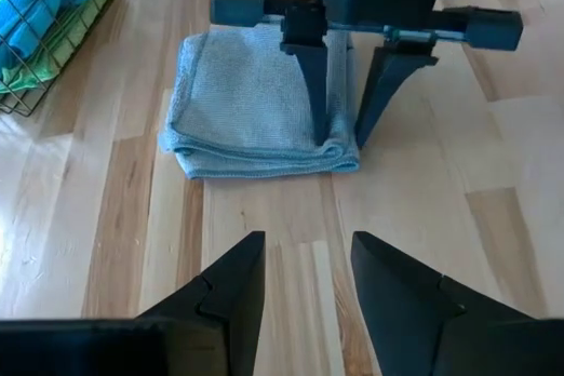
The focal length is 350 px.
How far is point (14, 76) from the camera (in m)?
0.325
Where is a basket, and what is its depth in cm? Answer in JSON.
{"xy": [12, 34], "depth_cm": 30.8}
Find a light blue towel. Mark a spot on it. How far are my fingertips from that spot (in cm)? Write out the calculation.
Where the fingertips would meet: at (314, 249), depth ≈ 11.0 cm
Light blue towel: at (238, 134), depth ≈ 27.5 cm
Forward = object depth − fingertip depth = 27.5 − 11.0 = 16.5 cm
Right of the fingertips ≈ -4.5 cm
Down from the fingertips ≈ -6.1 cm
Total distance = √(forward² + right² + down²) = √(16.5² + (-4.5)² + (-6.1)²) = 18.2 cm
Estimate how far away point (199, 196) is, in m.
0.267
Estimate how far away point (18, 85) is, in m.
0.340
